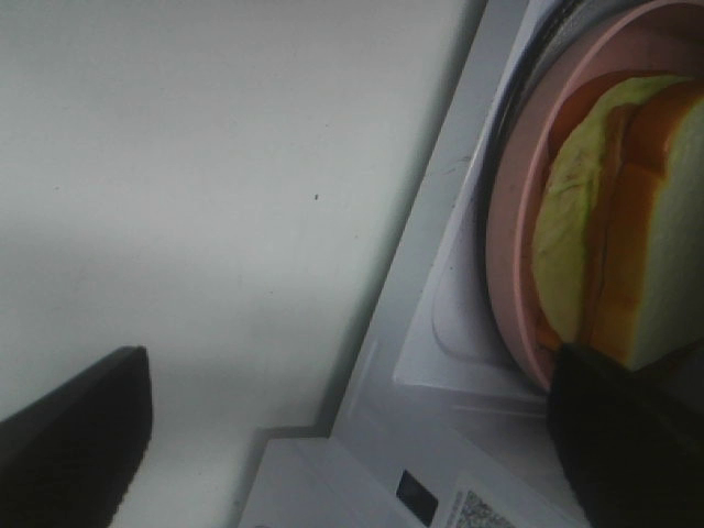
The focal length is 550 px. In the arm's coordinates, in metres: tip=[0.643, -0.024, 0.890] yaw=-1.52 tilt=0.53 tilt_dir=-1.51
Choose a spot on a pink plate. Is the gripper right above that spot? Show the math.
Pink plate: at (653, 37)
Spot straight below the gripper: (176, 214)
Gap right in the picture ≈ 0.227 m
Gap up in the picture ≈ 0.073 m
Picture right, in the arm's axes = (cos(yaw), sin(yaw)) = (cos(-1.52), sin(-1.52)) = (0.051, -0.999)
Picture up, in the arm's axes = (-sin(yaw), cos(yaw)) = (0.999, 0.051)
Move = gap right × picture right + gap up × picture up = 0.227 × (0.051, -0.999) + 0.073 × (0.999, 0.051) = (0.085, -0.223) m
Target = tip + move = (0.643, -0.024) + (0.085, -0.223) = (0.728, -0.247) m
Length of the move = √(0.085² + (-0.223)²) = 0.239 m
Lined up (within 0.02 m)? 0.239 ≥ 0.02, so no
